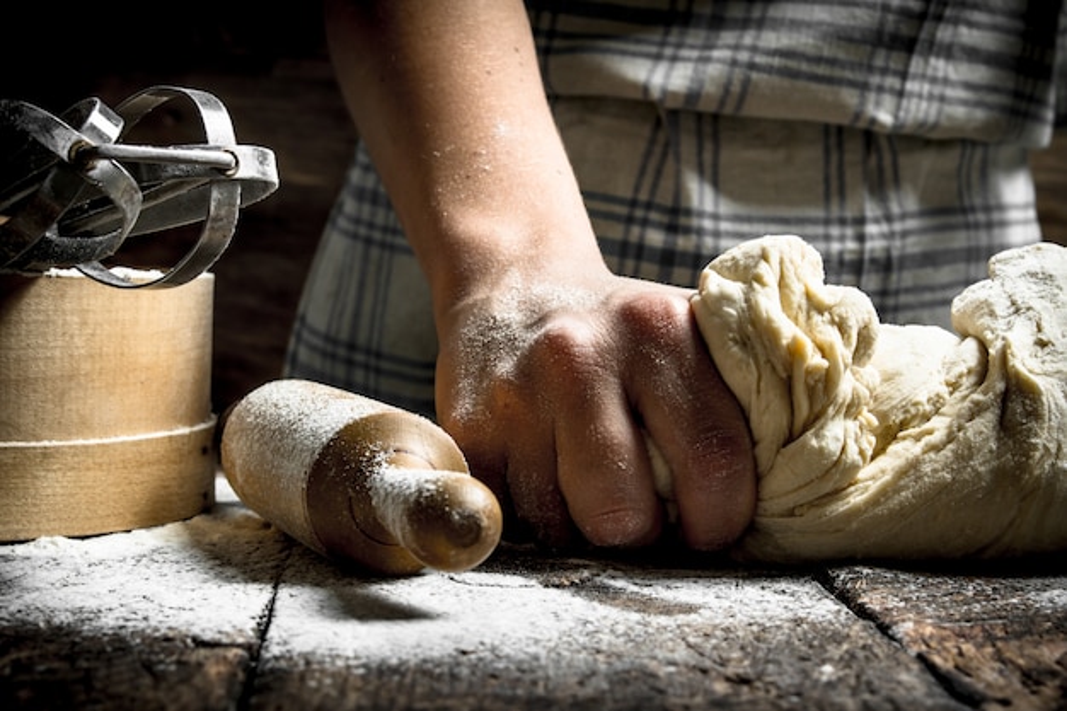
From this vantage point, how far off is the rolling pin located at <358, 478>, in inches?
approximately 20.4 in

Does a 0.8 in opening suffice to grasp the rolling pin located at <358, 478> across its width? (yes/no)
no

